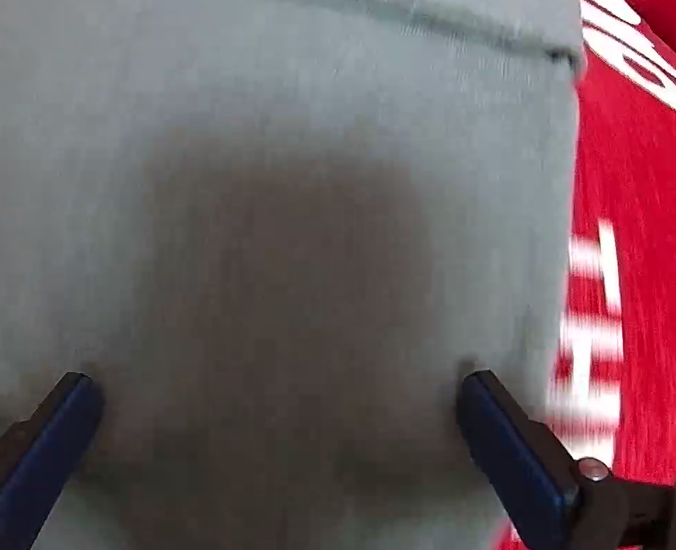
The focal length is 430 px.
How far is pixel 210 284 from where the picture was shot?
0.350 ft

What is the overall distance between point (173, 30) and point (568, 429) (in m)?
0.191

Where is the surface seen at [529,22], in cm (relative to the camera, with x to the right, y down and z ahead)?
(9.5, -11.5, 16.4)

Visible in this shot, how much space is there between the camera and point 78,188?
10.8 centimetres

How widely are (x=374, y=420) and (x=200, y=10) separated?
0.515 feet

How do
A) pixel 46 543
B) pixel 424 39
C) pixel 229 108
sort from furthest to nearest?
pixel 424 39 → pixel 229 108 → pixel 46 543

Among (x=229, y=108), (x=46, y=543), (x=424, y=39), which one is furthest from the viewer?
(x=424, y=39)

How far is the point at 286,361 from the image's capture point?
0.344 feet

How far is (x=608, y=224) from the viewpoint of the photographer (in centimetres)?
14.1

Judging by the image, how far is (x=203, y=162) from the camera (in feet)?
0.380

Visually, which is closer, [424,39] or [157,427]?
[157,427]

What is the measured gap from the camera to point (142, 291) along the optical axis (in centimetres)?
10.4

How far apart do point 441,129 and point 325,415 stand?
0.094 meters

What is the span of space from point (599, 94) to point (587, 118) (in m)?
0.030

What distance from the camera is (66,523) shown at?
0.082 metres

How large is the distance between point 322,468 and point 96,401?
5.9cm

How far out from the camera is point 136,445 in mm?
92

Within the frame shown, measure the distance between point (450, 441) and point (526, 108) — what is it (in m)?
0.118

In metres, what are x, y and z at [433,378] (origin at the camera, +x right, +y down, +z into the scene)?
(0.025, 0.027, 0.109)

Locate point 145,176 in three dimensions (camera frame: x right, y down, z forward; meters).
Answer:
(-0.054, -0.028, 0.112)

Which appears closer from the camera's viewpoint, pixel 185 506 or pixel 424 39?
pixel 185 506

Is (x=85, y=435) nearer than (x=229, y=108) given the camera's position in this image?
Yes

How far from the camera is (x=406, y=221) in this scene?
4.73 inches
